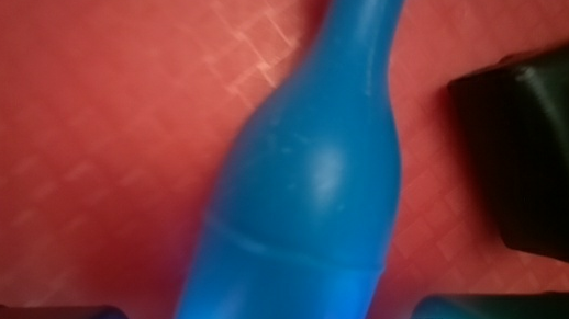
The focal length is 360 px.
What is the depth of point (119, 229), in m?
0.078
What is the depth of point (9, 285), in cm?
7.7
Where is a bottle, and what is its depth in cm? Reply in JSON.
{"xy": [298, 217], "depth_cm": 5.3}
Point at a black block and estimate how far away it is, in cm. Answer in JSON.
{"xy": [545, 151], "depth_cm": 6.5}
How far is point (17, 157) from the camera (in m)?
0.074
